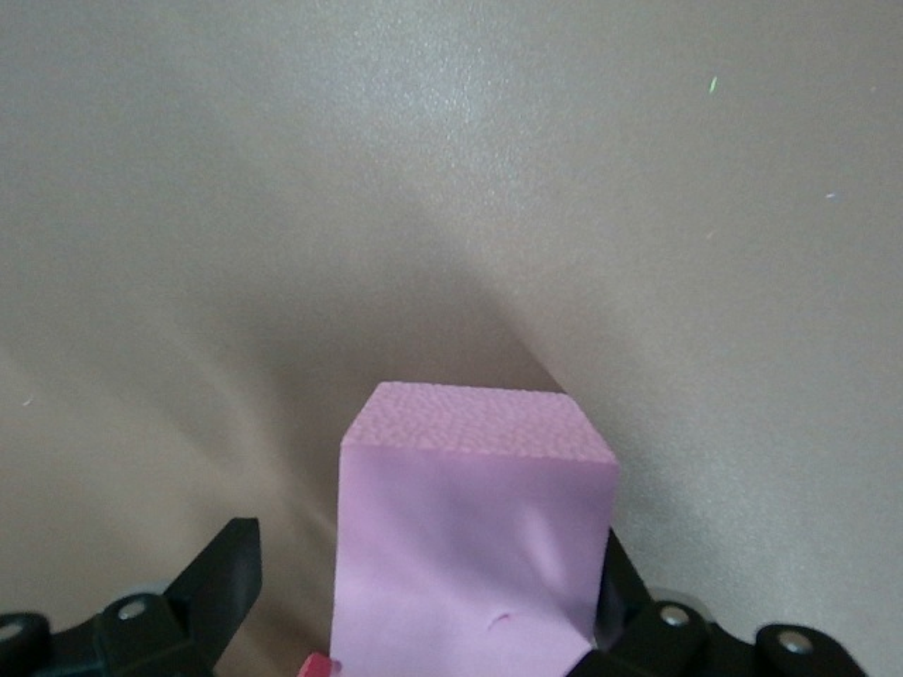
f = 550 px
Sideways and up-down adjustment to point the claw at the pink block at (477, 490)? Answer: right by 1.5 cm / up by 3.5 cm
